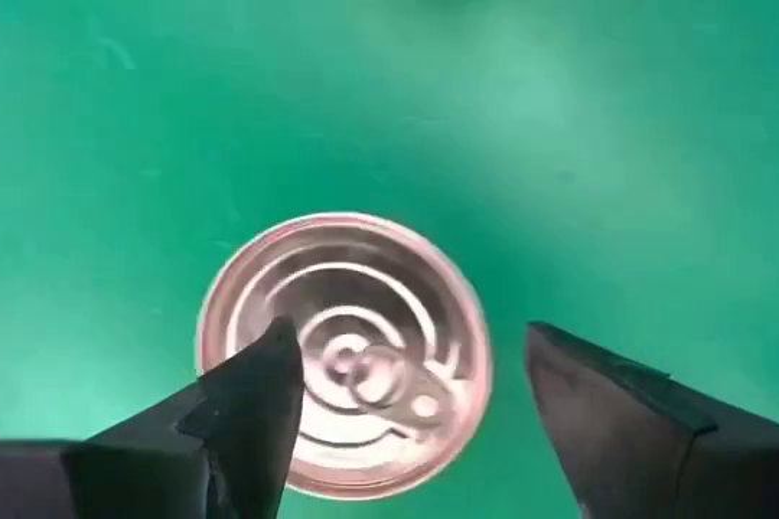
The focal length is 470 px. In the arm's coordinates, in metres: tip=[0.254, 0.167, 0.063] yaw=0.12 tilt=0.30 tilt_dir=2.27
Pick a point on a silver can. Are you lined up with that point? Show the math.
Silver can: at (342, 271)
Going straight down, the gripper lands at: (426, 316)
Offset right in the picture ≈ -0.024 m
Offset up in the picture ≈ 0.013 m
Picture right, in the arm's axes = (cos(yaw), sin(yaw)) = (cos(0.12), sin(0.12)) = (0.993, 0.120)
Picture up, in the arm's axes = (-sin(yaw), cos(yaw)) = (-0.120, 0.993)
Move = offset right × picture right + offset up × picture up = -0.024 × (0.993, 0.120) + 0.013 × (-0.120, 0.993) = (-0.025, 0.010) m
New position = tip + move = (0.254, 0.167) + (-0.025, 0.010) = (0.229, 0.177) m
Distance to move = √((-0.025)² + 0.010²) = 0.027 m
Lined up (within 0.02 m)? 0.027 ≥ 0.02, so no
